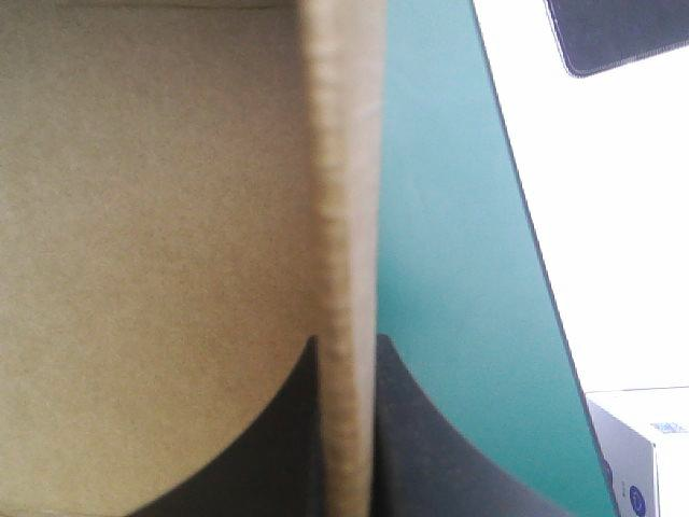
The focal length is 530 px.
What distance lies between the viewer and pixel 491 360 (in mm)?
252

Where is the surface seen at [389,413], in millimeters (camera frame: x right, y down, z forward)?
(7, 29, 85)

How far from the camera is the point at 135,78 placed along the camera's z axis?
17.7 centimetres

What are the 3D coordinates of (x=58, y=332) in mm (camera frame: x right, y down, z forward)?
(-106, 37, 199)

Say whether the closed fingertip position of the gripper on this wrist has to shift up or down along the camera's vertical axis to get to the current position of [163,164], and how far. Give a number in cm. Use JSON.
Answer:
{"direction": "up", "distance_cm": 5.6}

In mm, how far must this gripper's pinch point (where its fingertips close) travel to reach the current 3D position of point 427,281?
136

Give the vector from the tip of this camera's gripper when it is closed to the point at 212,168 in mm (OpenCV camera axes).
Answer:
(-46, -54, 58)

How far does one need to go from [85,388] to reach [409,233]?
0.15m

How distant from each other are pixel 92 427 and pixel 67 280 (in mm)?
60

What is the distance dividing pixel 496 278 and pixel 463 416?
0.07 metres

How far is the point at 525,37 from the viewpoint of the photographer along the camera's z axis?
45.7 centimetres

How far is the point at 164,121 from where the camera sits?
0.18 meters

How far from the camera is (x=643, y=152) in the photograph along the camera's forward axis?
17.86 inches

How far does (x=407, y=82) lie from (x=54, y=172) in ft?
0.51

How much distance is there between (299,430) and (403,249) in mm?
178

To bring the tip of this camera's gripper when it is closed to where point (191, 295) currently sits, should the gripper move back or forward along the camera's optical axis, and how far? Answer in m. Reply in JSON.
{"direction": "forward", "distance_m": 0.067}

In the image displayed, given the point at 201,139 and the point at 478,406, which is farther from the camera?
the point at 478,406

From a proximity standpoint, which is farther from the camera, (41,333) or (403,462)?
(41,333)

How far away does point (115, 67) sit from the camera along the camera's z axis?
178mm

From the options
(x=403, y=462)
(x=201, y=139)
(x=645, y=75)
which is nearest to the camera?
(x=403, y=462)

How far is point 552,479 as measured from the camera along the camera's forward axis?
251mm

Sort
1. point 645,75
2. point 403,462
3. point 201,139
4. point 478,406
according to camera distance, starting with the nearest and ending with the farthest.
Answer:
1. point 403,462
2. point 201,139
3. point 478,406
4. point 645,75

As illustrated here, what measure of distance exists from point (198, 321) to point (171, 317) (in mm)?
10

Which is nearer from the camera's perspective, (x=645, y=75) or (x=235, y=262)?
(x=235, y=262)

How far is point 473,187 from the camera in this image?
25.4 centimetres

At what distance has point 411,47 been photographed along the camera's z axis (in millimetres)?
254

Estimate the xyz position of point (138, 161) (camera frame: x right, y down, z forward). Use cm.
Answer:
(-7.0, -2.5, 18.3)
